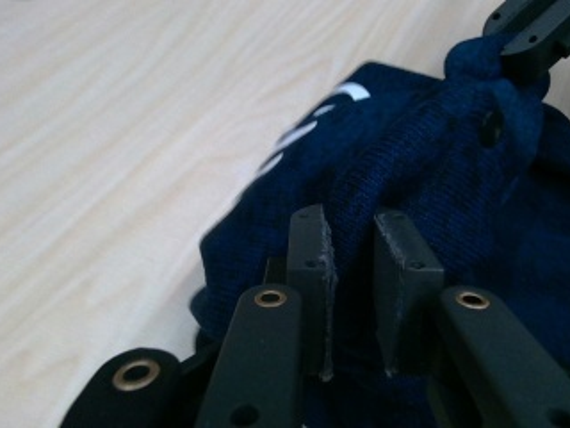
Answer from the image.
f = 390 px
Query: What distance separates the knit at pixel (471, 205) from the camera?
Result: Looks like 11.2 centimeters.
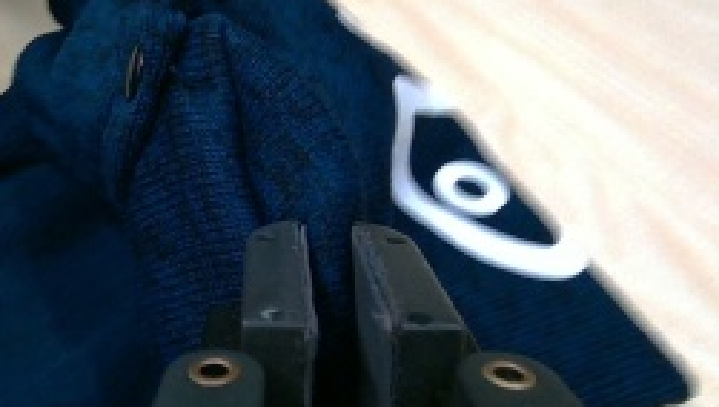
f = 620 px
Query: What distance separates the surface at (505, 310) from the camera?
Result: Looks like 17.6 centimeters.
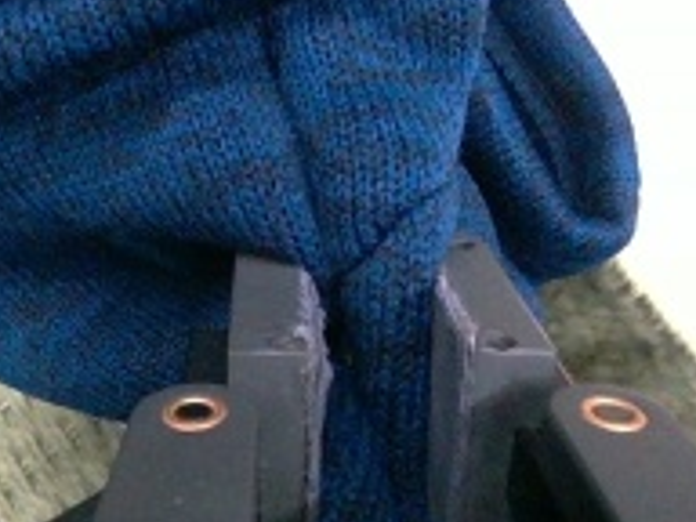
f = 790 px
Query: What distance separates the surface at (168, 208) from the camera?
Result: Looks like 9.1 centimeters.
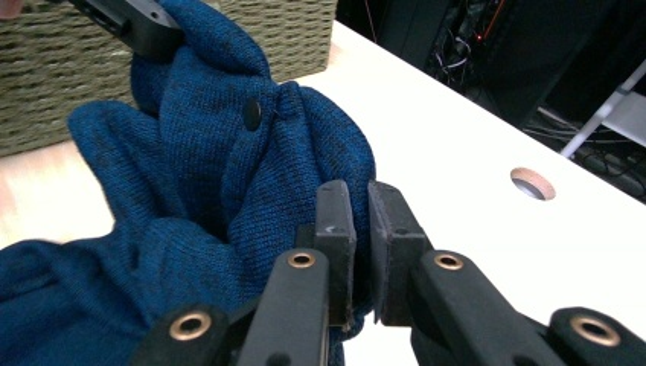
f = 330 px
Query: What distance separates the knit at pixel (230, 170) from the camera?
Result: Looks like 11.0 centimeters.
